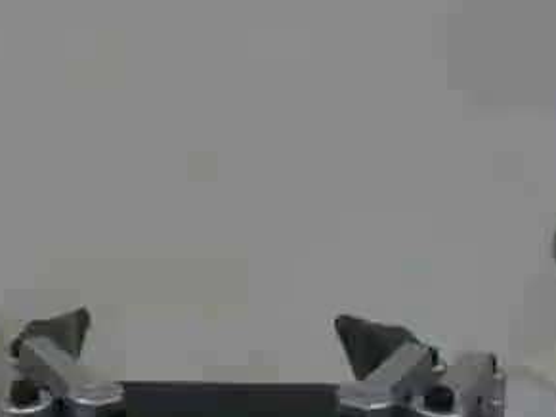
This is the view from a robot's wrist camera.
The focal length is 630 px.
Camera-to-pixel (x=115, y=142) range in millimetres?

590 mm.

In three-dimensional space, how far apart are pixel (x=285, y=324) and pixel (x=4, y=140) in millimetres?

332 mm.

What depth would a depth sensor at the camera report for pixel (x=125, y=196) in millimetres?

602 mm.

